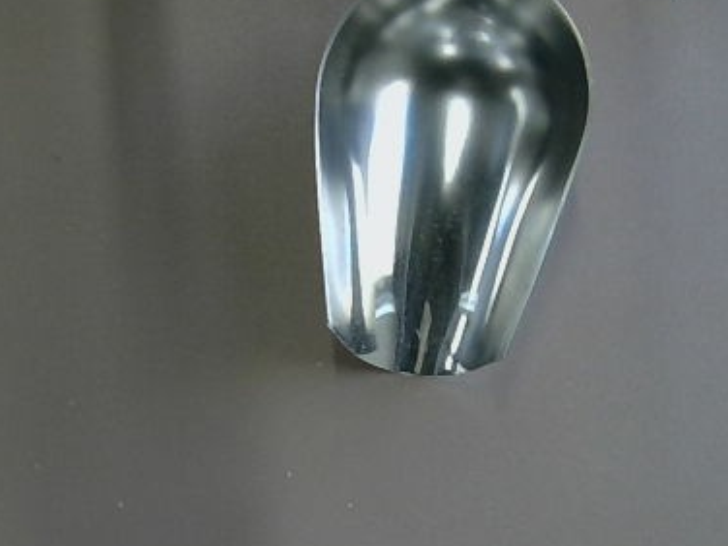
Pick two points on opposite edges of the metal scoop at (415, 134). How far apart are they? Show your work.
Physical size ≈ 9.5 cm
Opposite edges: (316, 134), (583, 134)
Size in the image = 583 − 316 = 267 px
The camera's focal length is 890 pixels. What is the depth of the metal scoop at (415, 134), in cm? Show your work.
Distance from the camera = focal length × physical size ÷ size in the image = 890 × 9.5 ÷ 267 = 31.7 cm
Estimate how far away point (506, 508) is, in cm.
34.9
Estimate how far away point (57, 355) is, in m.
0.353
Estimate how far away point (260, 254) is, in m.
0.354
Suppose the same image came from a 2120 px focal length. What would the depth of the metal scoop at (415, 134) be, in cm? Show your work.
Distance from the camera = focal length × physical size ÷ size in the image = 2120 × 9.5 ÷ 267 = 75.4 cm
